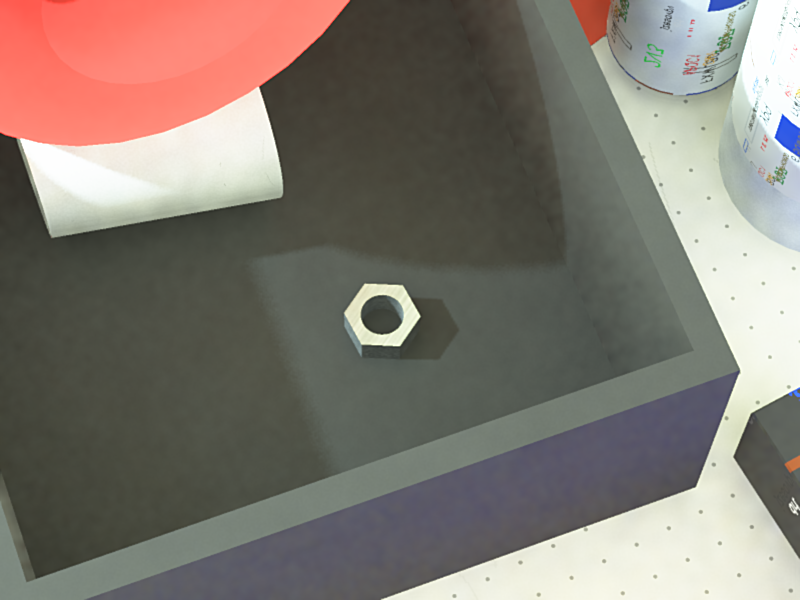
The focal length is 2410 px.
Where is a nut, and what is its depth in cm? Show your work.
Location: (388, 301)
Opposite edges: (344, 321), (419, 321)
Span in pixels = 419 - 344 = 75 px
True span ~ 2.9 cm
Depth = focal length * true span / span in pixels = 2410 * 2.9 / 75 = 93.2 cm
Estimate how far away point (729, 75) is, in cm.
98.4
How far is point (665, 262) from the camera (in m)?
0.830
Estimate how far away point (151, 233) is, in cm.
96.1
